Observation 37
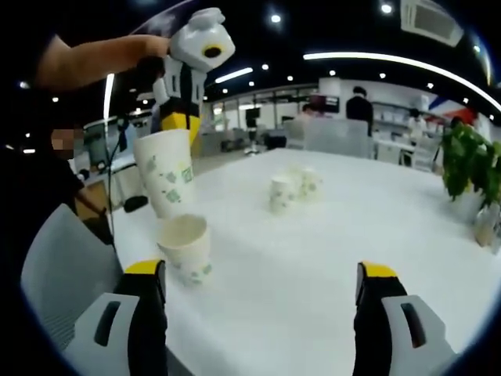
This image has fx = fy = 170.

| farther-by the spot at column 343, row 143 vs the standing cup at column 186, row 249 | 83 cm. |
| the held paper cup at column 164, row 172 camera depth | 14 cm. |
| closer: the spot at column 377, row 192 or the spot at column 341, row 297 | The spot at column 341, row 297. |
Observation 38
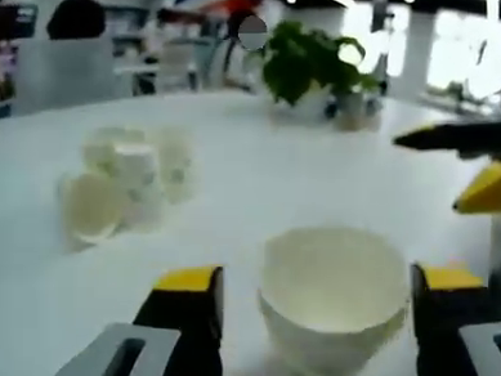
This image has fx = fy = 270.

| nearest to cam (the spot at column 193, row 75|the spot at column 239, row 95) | The spot at column 239, row 95. |
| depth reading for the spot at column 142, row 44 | 405 cm. |
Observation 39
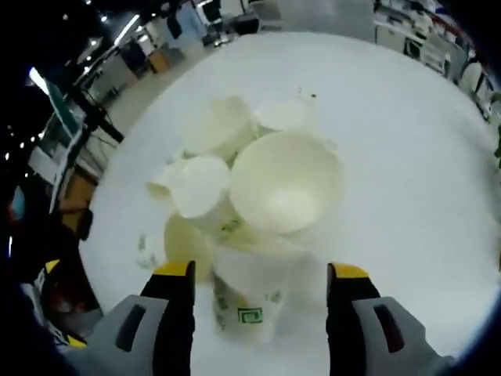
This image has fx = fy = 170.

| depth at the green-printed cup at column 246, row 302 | 14 cm. |
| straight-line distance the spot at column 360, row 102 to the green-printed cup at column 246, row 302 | 34 cm. |
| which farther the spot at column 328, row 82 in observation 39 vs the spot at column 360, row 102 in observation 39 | The spot at column 328, row 82 in observation 39. |
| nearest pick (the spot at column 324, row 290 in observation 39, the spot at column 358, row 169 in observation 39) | The spot at column 324, row 290 in observation 39. |
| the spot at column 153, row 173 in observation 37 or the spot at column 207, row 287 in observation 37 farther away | The spot at column 207, row 287 in observation 37. |
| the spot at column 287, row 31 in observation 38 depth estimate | 70 cm. |
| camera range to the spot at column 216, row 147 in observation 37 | 535 cm. |
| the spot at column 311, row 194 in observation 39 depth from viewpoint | 10 cm. |
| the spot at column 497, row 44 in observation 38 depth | 290 cm. |
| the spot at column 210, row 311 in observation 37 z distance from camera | 17 cm. |
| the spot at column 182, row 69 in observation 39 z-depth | 273 cm. |
